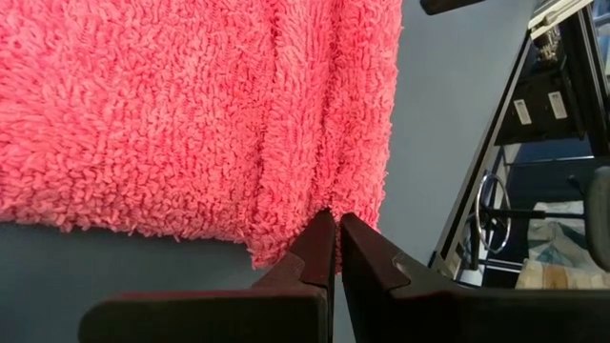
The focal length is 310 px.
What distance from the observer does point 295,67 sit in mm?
102

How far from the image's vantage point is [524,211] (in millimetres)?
1460

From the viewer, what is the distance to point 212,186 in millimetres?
89

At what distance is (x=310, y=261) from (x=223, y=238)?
3.7cm

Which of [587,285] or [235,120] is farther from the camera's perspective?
[587,285]

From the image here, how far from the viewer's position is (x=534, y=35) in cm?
29.7

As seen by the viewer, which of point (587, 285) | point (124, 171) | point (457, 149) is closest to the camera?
point (124, 171)

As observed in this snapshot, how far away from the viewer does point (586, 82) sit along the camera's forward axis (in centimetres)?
38.1

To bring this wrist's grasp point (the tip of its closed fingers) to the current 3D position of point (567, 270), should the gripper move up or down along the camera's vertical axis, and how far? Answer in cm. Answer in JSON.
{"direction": "down", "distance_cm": 36.1}

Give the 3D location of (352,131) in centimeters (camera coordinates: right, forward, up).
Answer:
(1.5, 10.8, 1.5)

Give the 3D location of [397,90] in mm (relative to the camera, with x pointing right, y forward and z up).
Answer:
(44, 151, 41)

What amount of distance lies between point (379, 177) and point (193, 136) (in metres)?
0.06

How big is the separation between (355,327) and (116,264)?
0.07 metres

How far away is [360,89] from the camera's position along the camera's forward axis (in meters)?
0.11

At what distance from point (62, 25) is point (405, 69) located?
138 mm

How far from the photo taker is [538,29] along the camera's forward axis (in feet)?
0.97

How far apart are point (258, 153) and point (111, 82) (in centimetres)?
4.4

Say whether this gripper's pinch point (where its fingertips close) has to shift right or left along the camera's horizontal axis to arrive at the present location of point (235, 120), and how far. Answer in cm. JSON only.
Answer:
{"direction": "left", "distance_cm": 3.2}

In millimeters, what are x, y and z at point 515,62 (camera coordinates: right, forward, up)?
(178, 262, 96)

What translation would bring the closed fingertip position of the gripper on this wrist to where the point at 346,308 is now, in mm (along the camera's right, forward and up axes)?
(6, 15, -35)

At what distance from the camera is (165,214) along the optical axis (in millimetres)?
82

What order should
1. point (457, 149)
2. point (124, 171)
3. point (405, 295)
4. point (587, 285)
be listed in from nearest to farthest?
point (405, 295)
point (124, 171)
point (457, 149)
point (587, 285)

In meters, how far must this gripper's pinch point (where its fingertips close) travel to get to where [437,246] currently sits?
0.09

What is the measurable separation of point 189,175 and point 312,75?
5.2 centimetres

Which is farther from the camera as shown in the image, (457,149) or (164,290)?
(457,149)

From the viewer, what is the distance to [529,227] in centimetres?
143.0

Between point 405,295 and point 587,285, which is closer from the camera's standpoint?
point 405,295
